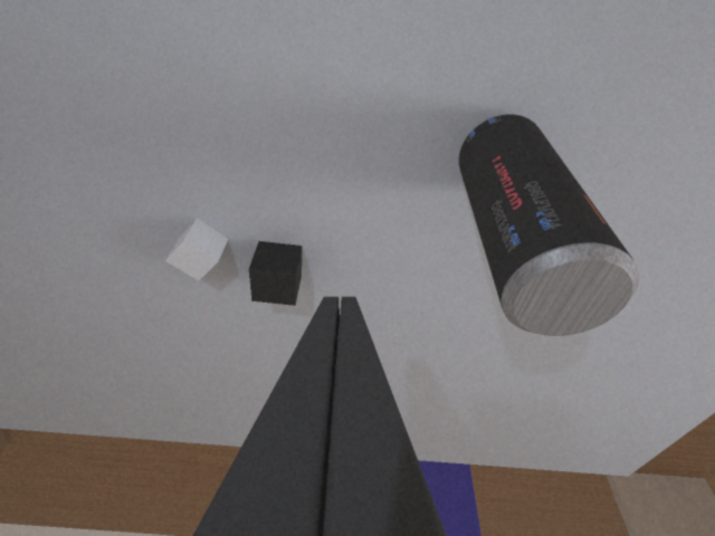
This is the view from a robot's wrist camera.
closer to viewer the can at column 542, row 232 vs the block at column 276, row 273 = the can
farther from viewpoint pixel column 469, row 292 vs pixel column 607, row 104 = pixel column 469, row 292
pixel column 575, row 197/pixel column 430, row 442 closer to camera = pixel column 575, row 197
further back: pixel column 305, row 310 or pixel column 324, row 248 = pixel column 305, row 310
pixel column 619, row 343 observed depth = 0.389 m
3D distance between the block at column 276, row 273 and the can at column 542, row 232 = 0.191 m
